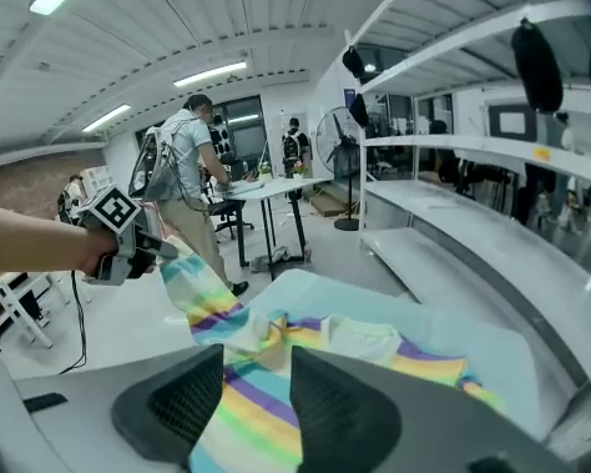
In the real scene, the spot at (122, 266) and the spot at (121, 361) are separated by one hundred twenty-eight centimetres, point to point.
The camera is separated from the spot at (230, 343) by twenty-eight centimetres.
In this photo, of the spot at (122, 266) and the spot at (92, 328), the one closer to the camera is the spot at (122, 266).
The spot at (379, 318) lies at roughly thirty-six centimetres from the camera.
